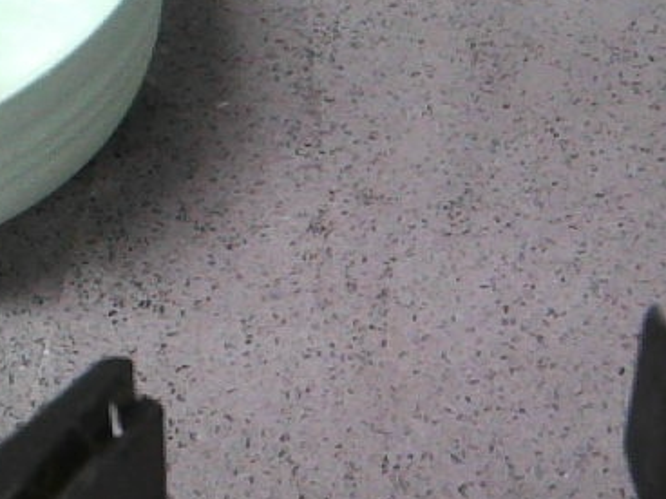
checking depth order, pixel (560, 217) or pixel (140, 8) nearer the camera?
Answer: pixel (140, 8)
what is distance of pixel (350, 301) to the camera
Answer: around 11.9 in
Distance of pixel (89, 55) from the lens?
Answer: around 9.4 in
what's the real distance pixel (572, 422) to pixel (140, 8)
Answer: around 7.1 in
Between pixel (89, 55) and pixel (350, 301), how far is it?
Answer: around 4.6 in
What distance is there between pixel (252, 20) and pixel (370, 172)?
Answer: around 3.7 in
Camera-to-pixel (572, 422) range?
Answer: around 10.9 in
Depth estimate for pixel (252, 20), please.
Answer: around 14.7 in
